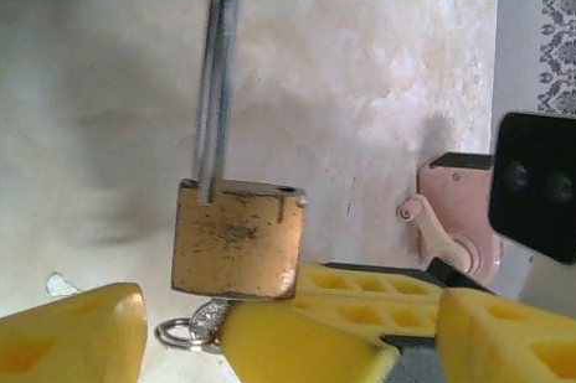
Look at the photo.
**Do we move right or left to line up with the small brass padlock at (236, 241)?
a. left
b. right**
a.

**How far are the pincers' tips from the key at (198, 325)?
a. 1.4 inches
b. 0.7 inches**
a.

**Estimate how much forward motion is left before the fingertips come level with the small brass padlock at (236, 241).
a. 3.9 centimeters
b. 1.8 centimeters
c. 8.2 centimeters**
b.

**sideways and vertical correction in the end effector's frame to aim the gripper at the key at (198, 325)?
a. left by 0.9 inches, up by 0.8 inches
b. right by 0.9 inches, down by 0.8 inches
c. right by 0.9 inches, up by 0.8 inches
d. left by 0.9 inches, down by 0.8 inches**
d.

